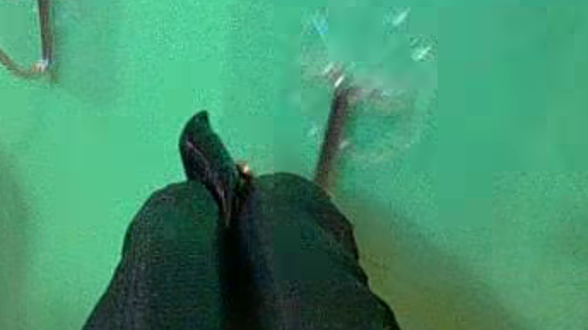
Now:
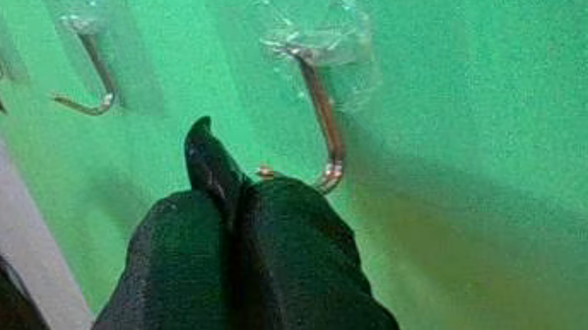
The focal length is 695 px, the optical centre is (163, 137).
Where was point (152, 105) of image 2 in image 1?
[93, 87]
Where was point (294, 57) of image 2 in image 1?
[334, 89]
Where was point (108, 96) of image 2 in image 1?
[43, 62]
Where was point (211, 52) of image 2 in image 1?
[210, 54]
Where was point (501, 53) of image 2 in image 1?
[576, 154]
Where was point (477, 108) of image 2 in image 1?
[519, 199]
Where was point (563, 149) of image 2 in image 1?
out of view
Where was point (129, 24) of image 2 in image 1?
out of view
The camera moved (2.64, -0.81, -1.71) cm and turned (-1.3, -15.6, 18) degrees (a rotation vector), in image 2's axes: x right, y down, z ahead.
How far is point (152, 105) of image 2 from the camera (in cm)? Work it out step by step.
Match in image 1: (93, 87)
Lens distortion: small
Without the rotation = (93, 87) rotated by (1.3, 15.6, -18) degrees = (266, 65)
Shift in x = 266 - 152 = 114 px
Pixels from centre = 266 - 163 = 103 px
Depth = (focal length * move right - pixels from centre * move ahead) / shift = (695 * 2.64 - 103 * (-1.71)) / 114 = (1834.8 - (-176.13)) / 114 = 2010.93 / 114 = 17.6 cm
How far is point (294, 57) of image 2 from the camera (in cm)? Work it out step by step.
Match in image 1: (334, 89)
Lens distortion: small
Without the rotation = (334, 89) rotated by (1.3, 15.6, -18) degrees = (522, -21)
Shift in x = 522 - 294 = 228 px
Pixels from centre = 522 - 163 = 359 px
Depth = (focal length * move right - pixels from centre * move ahead) / shift = (695 * 2.64 - 359 * (-1.71)) / 228 = (1834.8 - (-613.89)) / 228 = 2448.69 / 228 = 10.7 cm
